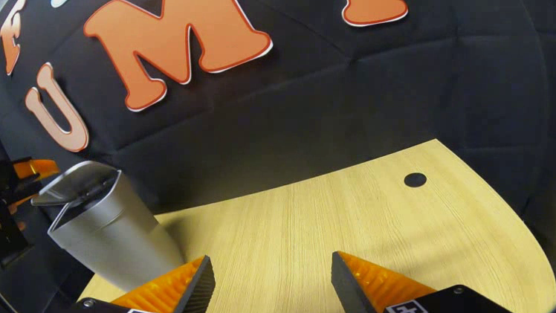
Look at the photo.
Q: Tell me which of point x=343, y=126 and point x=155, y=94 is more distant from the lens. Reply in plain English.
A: It's point x=343, y=126.
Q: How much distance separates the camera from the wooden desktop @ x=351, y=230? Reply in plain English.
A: It's about 43.1 cm away.
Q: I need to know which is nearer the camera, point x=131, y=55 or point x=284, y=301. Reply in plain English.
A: Going with point x=284, y=301.
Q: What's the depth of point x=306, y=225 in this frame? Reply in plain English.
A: Somewhere near 49.0 cm.
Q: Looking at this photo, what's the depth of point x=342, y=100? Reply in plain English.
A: Approximately 49.1 cm.
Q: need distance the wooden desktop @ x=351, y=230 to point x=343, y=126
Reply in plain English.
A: It comes to 26.2 cm.
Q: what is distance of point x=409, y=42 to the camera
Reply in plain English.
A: 39.6 cm or so.
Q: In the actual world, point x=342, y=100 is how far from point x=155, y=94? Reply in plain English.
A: Around 40.6 cm.
